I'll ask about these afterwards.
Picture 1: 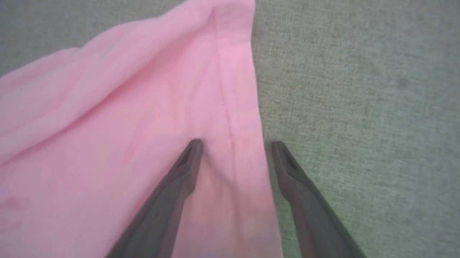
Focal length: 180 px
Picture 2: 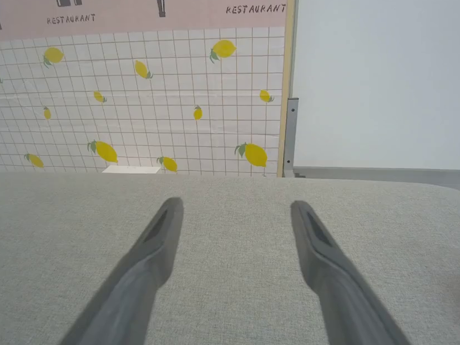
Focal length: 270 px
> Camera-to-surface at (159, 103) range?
97.9 centimeters
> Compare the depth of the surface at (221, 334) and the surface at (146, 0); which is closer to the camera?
the surface at (221, 334)
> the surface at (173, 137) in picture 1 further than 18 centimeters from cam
no
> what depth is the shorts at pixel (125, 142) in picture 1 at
10.7 centimeters
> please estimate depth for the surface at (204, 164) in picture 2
107.0 centimeters
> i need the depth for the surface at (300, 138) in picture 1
9.6 centimeters
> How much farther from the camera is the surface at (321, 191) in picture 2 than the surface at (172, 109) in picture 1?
34.3 centimeters
